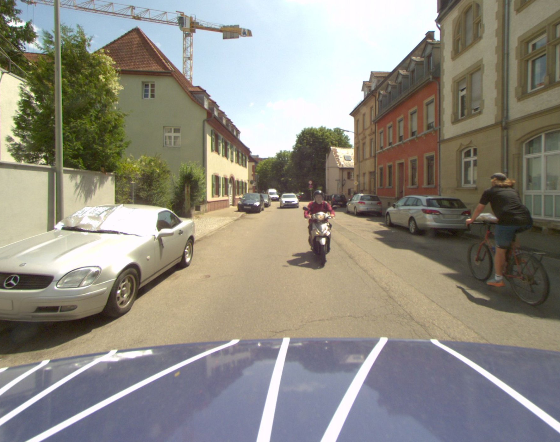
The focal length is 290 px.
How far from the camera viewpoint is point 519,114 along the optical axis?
10101mm

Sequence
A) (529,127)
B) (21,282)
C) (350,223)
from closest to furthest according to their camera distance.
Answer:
(21,282) < (529,127) < (350,223)

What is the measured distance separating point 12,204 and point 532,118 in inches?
584

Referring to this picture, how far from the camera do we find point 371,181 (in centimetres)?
2955

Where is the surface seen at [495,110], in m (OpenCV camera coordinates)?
(8.68, -4.48, 11.05)

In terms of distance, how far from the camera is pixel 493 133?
36.8ft

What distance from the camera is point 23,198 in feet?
19.4

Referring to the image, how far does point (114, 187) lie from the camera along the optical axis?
9052 millimetres

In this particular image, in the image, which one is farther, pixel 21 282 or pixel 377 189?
pixel 377 189

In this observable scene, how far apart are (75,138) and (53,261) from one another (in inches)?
204

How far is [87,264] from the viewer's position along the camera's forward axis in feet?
12.2

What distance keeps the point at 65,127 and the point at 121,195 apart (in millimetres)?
2579

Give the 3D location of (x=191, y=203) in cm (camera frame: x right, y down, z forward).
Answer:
(-513, -109, 1675)

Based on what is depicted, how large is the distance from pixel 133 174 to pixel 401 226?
10226 mm

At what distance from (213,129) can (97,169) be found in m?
14.6

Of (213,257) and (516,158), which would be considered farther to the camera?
(516,158)

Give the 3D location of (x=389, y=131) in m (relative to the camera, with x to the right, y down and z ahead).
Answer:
(9.31, -7.70, 23.69)

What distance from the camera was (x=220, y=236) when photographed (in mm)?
11300

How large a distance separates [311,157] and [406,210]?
44146 millimetres

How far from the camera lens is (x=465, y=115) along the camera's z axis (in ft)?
42.8

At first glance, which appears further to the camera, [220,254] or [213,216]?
[213,216]

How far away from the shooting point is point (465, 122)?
12.9m

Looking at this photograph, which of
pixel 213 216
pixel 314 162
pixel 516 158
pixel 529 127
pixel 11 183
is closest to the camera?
pixel 11 183
